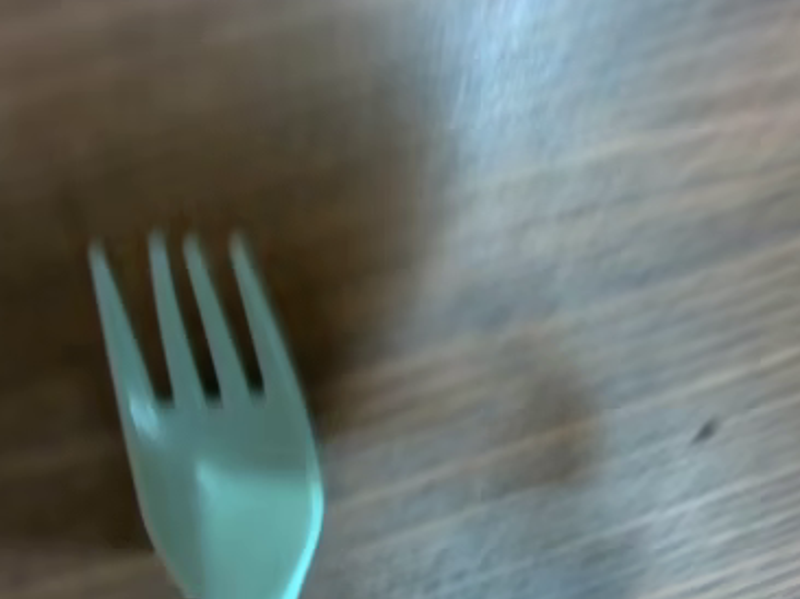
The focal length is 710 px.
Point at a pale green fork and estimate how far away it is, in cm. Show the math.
Location: (221, 449)
Opposite edges: (146, 523), (320, 482)
Apparent span = sqrt((320 - 146)^2 + (523 - 482)^2) = 179 px
True span: about 2.6 cm
Distance from the camera = focal length * true span / apparent span = 710 * 2.6 / 179 = 10.3 cm
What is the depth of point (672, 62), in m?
0.099
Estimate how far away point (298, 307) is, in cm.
10.0
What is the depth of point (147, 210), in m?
0.092
